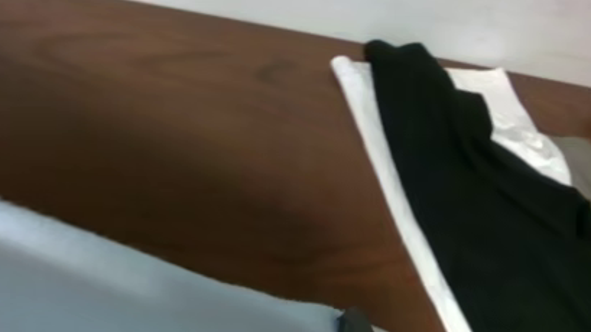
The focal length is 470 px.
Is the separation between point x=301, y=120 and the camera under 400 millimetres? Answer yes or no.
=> No
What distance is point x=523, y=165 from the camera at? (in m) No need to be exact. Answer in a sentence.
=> In camera coordinates, point x=523, y=165 has a depth of 0.52 metres.
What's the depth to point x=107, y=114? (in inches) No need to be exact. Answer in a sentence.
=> Along the camera's viewing axis, point x=107, y=114 is 19 inches out.
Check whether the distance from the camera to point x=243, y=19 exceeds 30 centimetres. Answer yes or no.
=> Yes
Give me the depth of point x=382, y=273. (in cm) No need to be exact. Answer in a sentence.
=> From the viewpoint of this photo, point x=382, y=273 is 45 centimetres away.
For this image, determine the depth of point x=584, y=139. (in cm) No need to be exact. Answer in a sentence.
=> Measured from the camera, point x=584, y=139 is 59 centimetres away.
